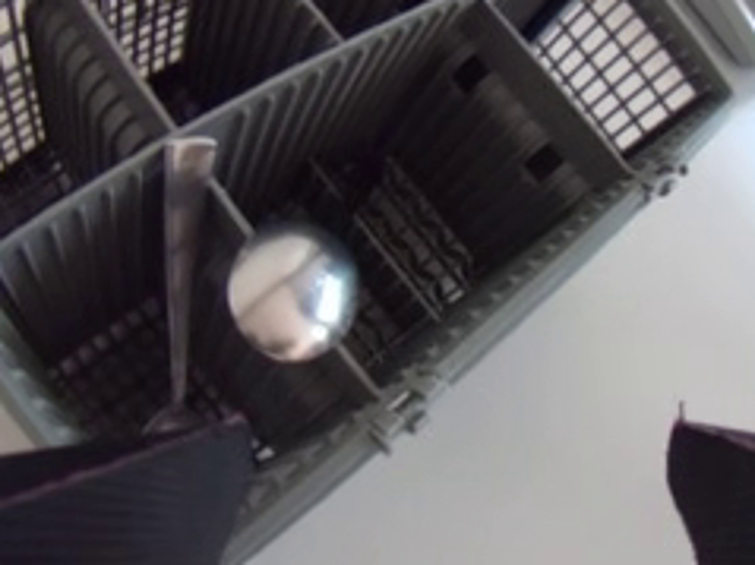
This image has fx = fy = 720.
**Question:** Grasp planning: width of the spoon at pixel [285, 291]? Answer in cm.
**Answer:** About 3cm.

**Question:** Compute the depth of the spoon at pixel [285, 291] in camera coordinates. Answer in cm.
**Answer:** The spoon at pixel [285, 291] sits about 14cm away.

